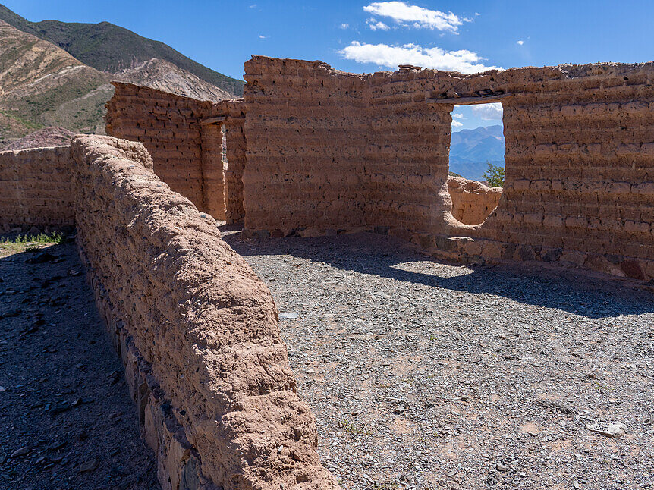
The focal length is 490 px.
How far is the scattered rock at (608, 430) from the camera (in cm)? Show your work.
Edge pixels: (587, 429), (625, 426)
True span ≈ 29.9 cm
Span in the image = √((625 - 587)² + (429 - 426)²) = 38 px
Depth = focal length × true span / span in the image = 490 × 29.9 / 38 = 385.6 cm
